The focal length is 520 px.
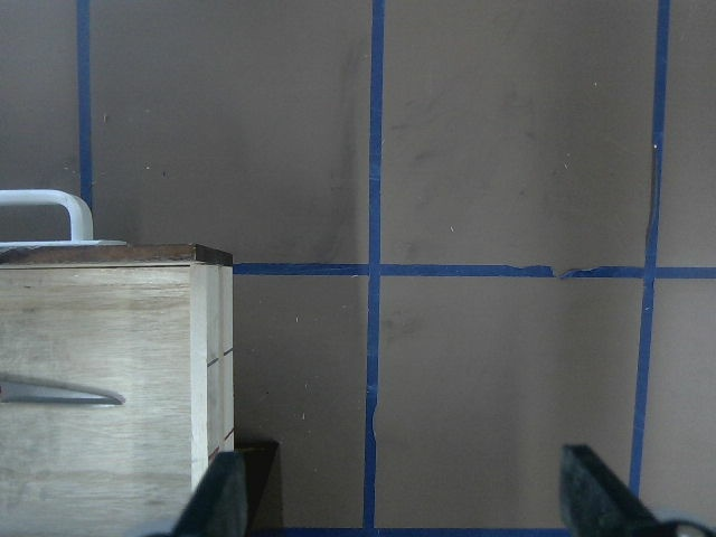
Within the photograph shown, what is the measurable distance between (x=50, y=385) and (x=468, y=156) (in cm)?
35.2

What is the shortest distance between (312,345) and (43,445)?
20.8 cm

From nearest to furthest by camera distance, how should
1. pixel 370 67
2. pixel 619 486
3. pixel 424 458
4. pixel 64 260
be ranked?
pixel 619 486
pixel 64 260
pixel 370 67
pixel 424 458

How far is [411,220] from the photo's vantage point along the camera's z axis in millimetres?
443

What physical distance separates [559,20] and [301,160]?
243 millimetres

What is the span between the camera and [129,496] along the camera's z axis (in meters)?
0.33

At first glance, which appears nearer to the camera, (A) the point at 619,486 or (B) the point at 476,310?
(A) the point at 619,486

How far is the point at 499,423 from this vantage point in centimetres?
46.0

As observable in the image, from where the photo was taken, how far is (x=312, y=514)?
0.47m

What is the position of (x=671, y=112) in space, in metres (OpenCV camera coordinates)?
(0.263, -0.133, 0.436)

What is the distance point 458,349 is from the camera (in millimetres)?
454

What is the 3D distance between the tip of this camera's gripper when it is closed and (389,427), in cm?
31.1

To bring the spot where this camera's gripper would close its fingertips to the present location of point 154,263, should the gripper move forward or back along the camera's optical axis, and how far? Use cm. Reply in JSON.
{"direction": "forward", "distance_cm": 11.3}

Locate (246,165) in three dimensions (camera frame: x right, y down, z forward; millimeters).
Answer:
(-95, -89, 437)

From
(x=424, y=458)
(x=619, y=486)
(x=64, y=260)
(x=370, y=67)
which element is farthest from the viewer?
(x=424, y=458)

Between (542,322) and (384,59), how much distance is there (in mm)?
261

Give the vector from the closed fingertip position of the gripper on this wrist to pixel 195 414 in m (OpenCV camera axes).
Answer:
(-0.103, 0.022, 0.125)

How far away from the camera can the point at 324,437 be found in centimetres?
46.0

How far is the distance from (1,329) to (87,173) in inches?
6.23

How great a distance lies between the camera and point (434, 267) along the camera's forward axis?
44.7cm

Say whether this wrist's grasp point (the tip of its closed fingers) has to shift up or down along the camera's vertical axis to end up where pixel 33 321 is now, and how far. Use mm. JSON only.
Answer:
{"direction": "up", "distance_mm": 25}

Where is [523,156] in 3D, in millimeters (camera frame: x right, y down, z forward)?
(138, -97, 438)

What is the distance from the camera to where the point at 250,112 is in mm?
433

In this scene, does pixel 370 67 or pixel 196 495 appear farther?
pixel 370 67

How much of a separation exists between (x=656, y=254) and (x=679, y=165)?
3.07 inches

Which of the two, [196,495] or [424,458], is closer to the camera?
[196,495]

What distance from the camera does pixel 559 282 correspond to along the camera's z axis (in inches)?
17.67
